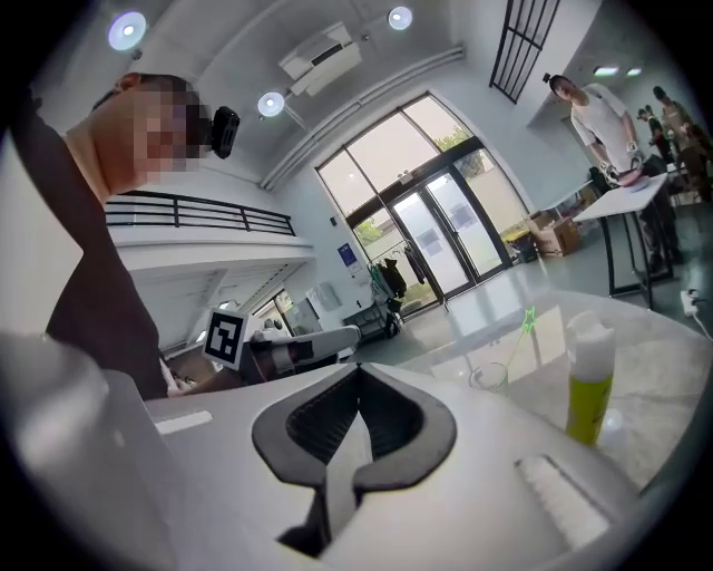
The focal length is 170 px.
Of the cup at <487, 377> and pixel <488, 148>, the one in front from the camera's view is the cup at <487, 377>.
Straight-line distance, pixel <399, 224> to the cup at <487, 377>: 3.47 m.
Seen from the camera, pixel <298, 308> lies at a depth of 3.76 m.
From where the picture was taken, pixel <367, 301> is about 3.55 m away.
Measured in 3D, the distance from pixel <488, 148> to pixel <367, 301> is 4.17 m.
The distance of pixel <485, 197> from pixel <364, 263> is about 2.86 m.
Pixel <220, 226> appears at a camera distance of 2.24 m.
